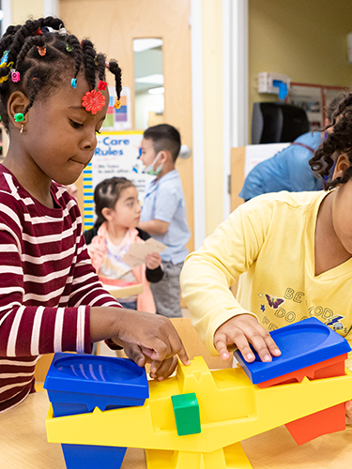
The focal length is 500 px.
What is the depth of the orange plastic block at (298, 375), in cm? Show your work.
Edge pixels: (258, 386), (347, 357)
Physical span ~ 13.9 cm
Span in pixels = sqrt((347 - 258)**2 + (386 - 357)**2) = 94 px
Distance = focal length * physical span / span in pixels = 500 * 13.9 / 94 = 73.9 cm
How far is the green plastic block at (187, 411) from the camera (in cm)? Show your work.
Edge pixels: (183, 393), (191, 434)
Physical span ~ 5.8 cm
Span in pixels = sqrt((191 - 183)**2 + (434 - 393)**2) = 42 px
Distance = focal length * physical span / span in pixels = 500 * 5.8 / 42 = 69.0 cm
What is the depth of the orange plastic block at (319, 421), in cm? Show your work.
Edge pixels: (290, 434), (345, 415)
Physical span ~ 8.7 cm
Span in pixels = sqrt((345 - 290)**2 + (434 - 415)**2) = 58 px
Distance = focal length * physical span / span in pixels = 500 * 8.7 / 58 = 75.0 cm
